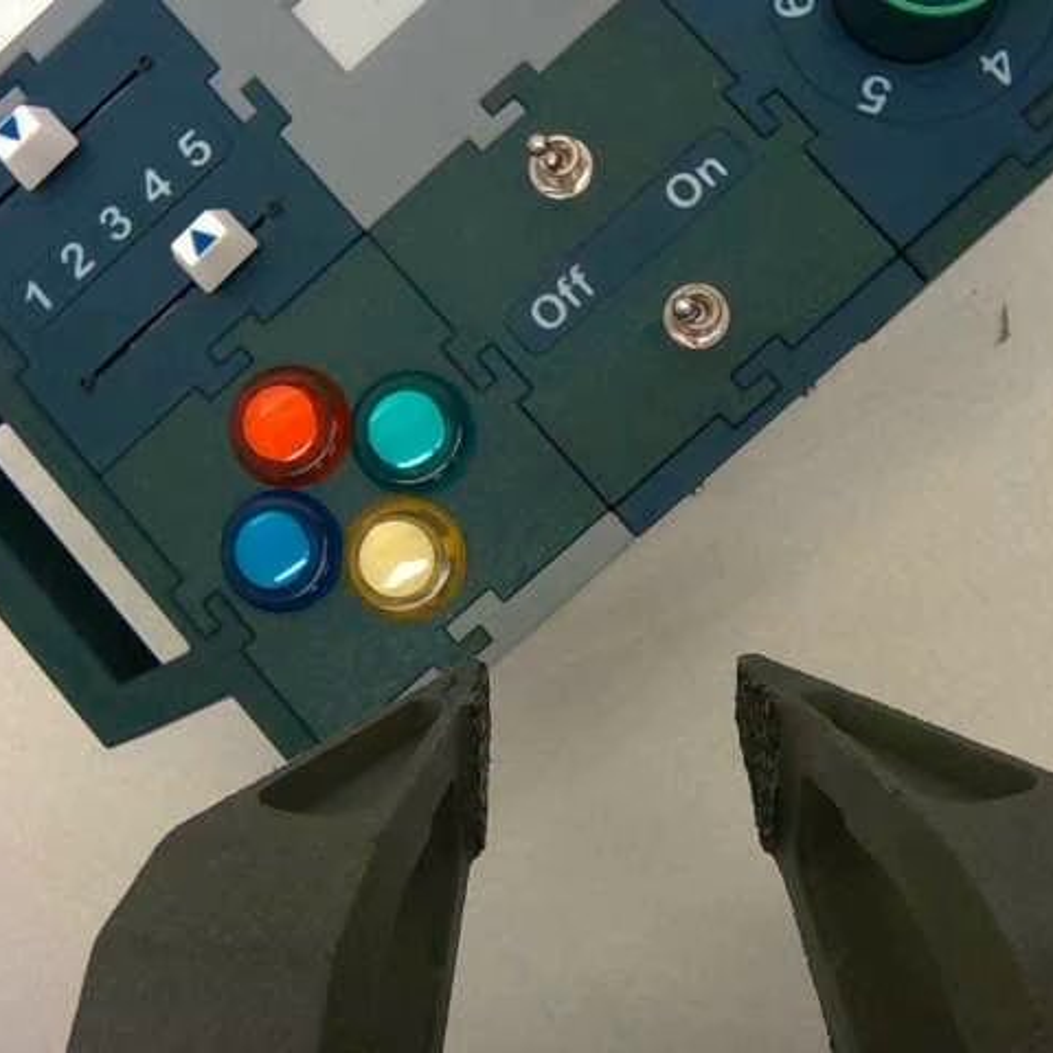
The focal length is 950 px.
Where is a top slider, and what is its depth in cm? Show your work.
Position in the image: (29, 145)
Edge pixels: (4, 166), (54, 116)
Span in pixels = √((54 - 4)² + (166 - 116)²) = 71 px
Actual span ≈ 1.8 cm
Depth = focal length · actual span / span in pixels = 950 · 1.8 / 71 = 24.1 cm
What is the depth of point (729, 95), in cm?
24.7
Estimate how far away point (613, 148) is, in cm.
24.9
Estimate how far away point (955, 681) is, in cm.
32.5
